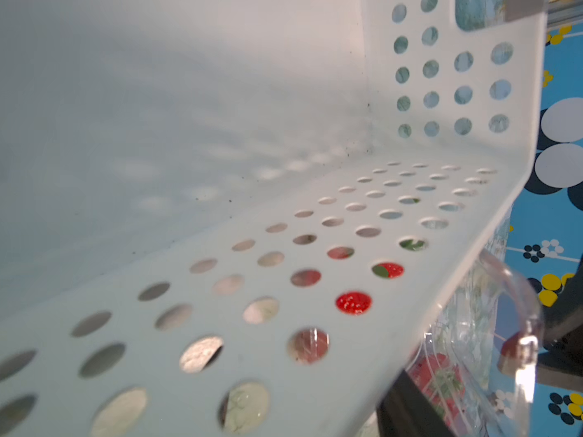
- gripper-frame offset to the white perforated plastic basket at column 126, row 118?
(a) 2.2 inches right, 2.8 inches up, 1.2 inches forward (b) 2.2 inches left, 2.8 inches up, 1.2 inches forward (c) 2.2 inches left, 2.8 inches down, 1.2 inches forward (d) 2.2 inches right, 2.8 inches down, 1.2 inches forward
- b
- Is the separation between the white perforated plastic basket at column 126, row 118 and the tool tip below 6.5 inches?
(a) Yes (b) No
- a
